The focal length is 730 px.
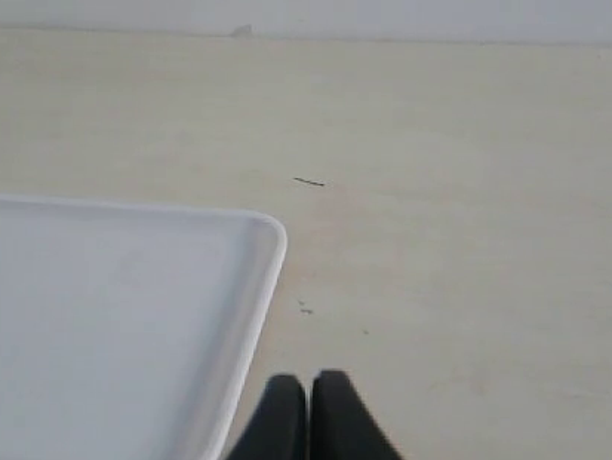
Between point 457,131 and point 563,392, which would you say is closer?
point 563,392

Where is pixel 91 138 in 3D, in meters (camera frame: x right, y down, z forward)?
(-0.159, -0.067, 0.542)

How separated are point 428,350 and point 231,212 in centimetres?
15.6

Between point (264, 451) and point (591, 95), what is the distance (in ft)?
1.751

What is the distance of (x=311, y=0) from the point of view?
0.651 metres

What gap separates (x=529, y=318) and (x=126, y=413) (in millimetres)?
203

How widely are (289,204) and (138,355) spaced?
0.478ft

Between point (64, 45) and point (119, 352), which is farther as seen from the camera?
point (64, 45)

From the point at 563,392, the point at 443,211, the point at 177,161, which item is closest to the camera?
the point at 563,392

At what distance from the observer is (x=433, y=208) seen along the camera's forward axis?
1.483 ft

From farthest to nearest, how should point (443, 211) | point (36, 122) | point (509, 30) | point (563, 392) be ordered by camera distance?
point (509, 30) > point (36, 122) > point (443, 211) > point (563, 392)

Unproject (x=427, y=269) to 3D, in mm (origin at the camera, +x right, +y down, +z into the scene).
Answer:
(68, 22, 406)

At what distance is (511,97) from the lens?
0.565 meters

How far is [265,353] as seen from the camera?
0.359m

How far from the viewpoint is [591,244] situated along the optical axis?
41.7 centimetres

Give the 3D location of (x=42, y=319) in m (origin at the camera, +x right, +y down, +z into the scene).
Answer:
(-0.139, 0.047, 0.387)

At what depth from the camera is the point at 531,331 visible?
36.4 centimetres

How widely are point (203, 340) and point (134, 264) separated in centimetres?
7.8

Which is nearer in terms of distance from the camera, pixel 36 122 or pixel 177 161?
pixel 177 161

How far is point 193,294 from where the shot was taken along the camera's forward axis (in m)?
0.397

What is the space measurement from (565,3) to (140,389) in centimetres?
47.7

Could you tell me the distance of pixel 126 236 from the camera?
17.37 inches

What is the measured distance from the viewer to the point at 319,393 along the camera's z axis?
0.111 meters
